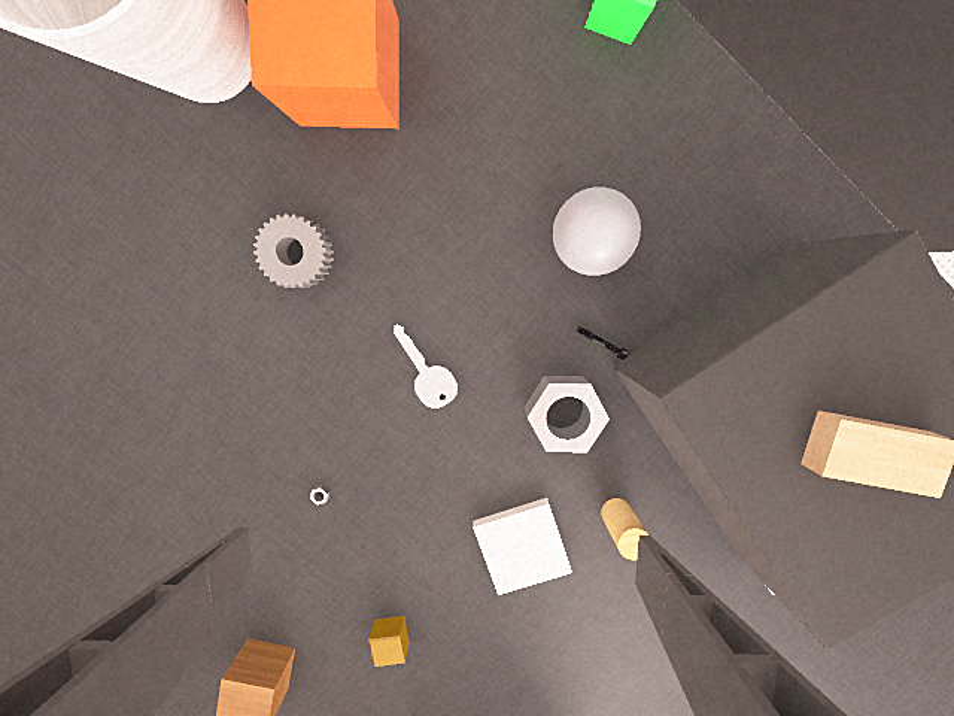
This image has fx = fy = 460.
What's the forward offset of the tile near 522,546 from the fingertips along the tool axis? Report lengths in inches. Roughly 5.3 in.
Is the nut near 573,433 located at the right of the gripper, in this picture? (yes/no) Yes.
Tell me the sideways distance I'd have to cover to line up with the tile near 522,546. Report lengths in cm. 3.5 cm to the right.
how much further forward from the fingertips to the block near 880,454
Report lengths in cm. Roughly 5.9 cm.
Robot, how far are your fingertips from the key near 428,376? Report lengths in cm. Roughly 14.3 cm.
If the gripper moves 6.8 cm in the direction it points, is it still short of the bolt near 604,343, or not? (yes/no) Yes.
